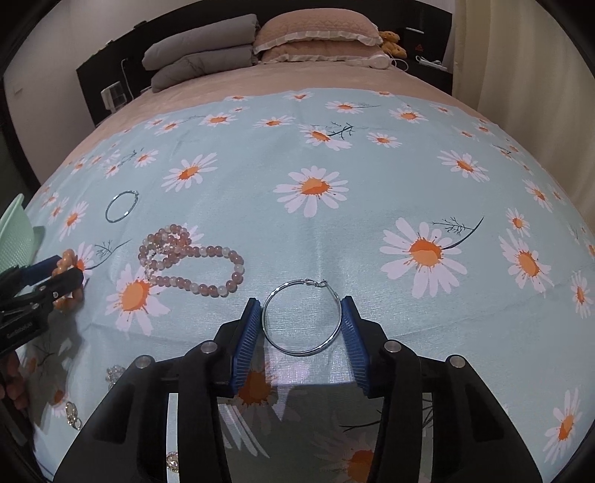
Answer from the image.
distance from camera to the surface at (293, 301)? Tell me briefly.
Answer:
About 124 millimetres from the camera.
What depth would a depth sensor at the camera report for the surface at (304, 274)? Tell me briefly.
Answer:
Approximately 134 millimetres.
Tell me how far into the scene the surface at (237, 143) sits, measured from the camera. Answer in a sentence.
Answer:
The depth is 241 millimetres.
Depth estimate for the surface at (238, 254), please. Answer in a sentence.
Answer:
It's 146 millimetres away.
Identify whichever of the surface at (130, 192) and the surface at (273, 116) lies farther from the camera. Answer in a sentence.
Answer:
The surface at (273, 116) is further.
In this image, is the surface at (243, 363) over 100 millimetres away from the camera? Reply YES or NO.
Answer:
NO
